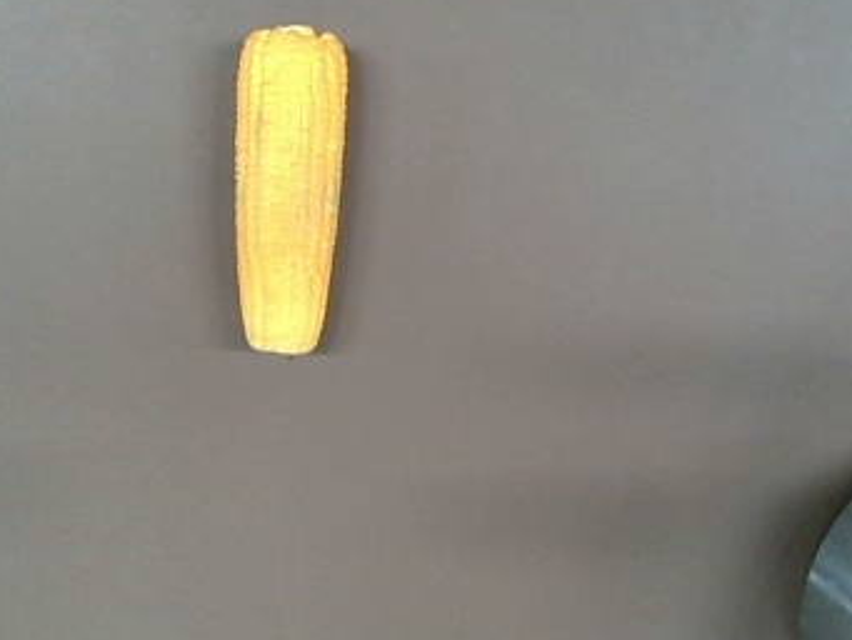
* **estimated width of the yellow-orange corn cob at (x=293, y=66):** 1.9 inches
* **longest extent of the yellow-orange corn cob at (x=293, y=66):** 5.9 inches
